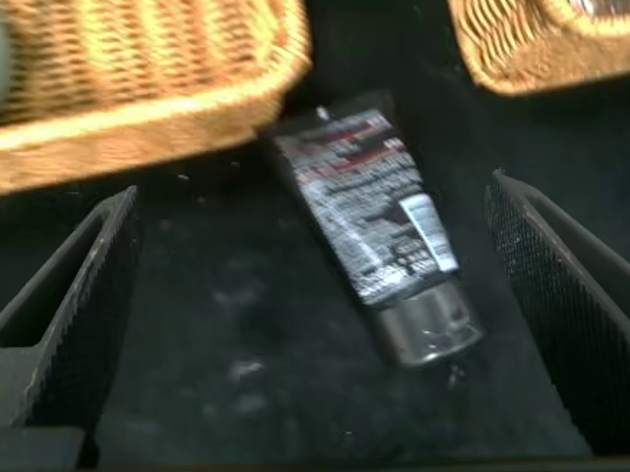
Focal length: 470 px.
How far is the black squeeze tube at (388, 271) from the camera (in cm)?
22.3
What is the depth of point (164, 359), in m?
0.216
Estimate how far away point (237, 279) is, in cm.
22.6
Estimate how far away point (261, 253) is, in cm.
22.9
